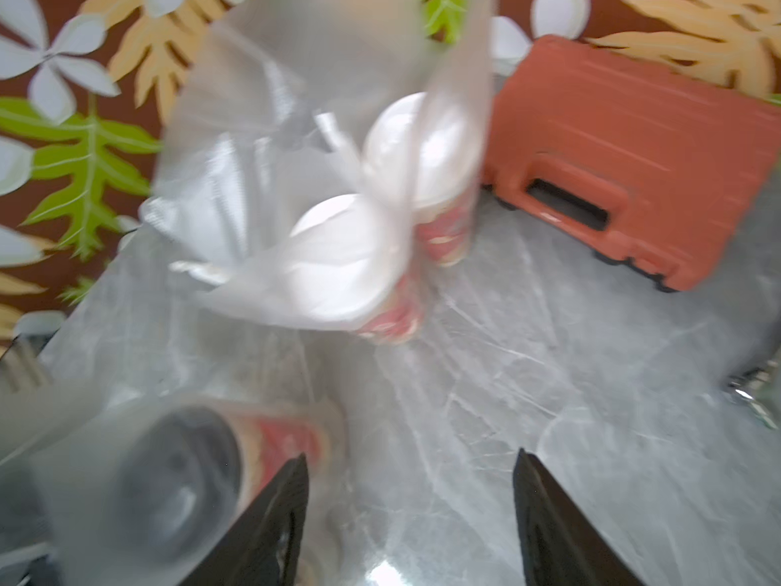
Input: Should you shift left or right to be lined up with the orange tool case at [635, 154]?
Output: right
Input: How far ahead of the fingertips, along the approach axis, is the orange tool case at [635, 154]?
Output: 11.4 inches
